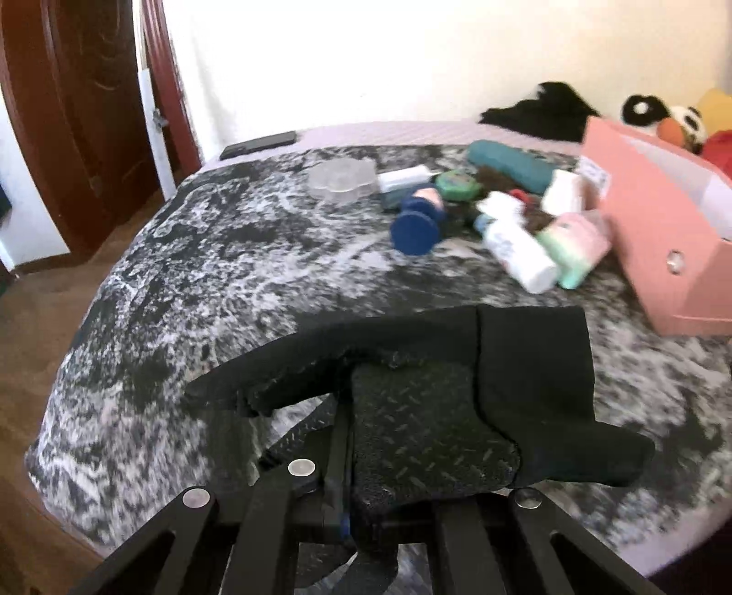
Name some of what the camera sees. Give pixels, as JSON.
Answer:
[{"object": "clear plastic dish", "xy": [341, 181]}, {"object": "grey mottled cloth", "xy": [229, 275]}, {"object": "teal case", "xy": [513, 165]}, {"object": "black sock", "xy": [526, 366]}, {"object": "dark phone", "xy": [259, 144]}]

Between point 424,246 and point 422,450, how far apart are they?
0.784 ft

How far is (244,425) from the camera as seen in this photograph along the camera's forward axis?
0.192 metres

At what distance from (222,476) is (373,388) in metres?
0.156

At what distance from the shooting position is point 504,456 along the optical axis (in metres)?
0.065

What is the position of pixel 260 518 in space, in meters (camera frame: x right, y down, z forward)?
(-0.022, 0.050, 0.051)

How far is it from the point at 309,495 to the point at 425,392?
0.048 metres

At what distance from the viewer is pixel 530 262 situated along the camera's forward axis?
228mm

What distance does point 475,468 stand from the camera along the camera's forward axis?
6.4cm

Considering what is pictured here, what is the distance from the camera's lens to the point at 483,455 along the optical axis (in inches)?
2.63

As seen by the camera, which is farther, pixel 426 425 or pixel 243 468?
pixel 243 468

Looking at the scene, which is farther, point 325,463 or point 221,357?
point 221,357

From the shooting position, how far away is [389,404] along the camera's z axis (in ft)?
0.283

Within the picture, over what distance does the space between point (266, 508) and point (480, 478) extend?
54mm

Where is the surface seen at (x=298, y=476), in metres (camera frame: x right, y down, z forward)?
(-0.016, 0.046, 0.068)

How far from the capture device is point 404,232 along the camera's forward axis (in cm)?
28.1

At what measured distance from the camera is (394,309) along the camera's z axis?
0.249 m

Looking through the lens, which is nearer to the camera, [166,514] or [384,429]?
[166,514]
